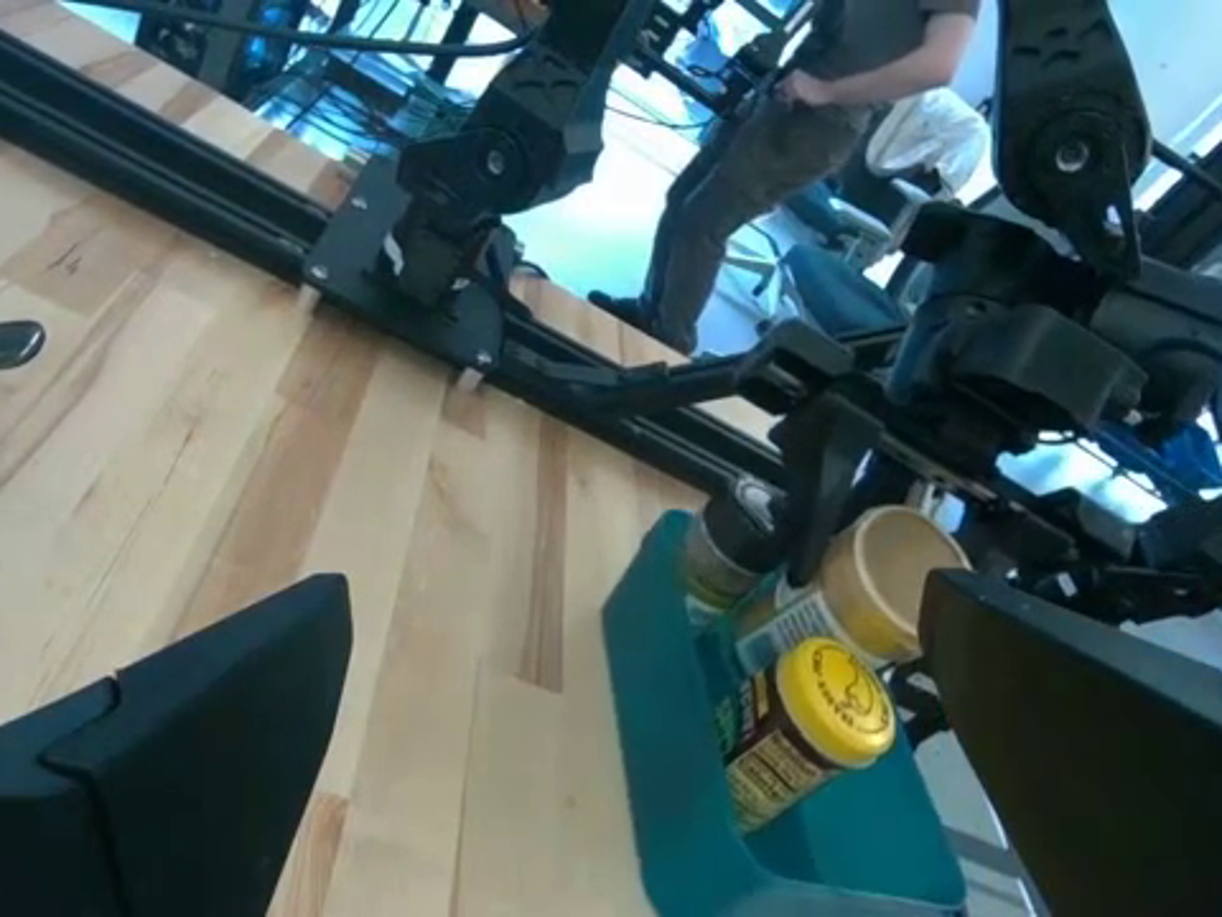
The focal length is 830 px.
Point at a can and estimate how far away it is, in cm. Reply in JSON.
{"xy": [805, 722], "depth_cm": 30.3}
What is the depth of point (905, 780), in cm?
39.3
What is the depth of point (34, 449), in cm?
32.2
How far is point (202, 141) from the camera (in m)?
0.511
